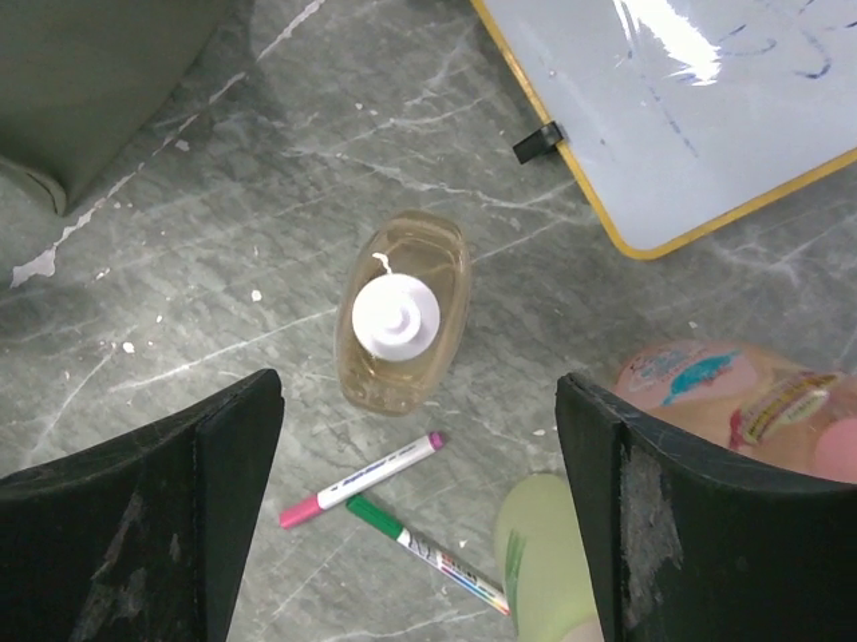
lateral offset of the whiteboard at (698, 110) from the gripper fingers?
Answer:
14.8 centimeters to the right
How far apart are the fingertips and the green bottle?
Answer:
~17.2 centimeters
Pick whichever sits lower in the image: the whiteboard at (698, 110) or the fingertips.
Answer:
the fingertips
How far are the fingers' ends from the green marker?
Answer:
~23.6 centimeters
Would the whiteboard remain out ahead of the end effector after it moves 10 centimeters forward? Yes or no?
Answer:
yes
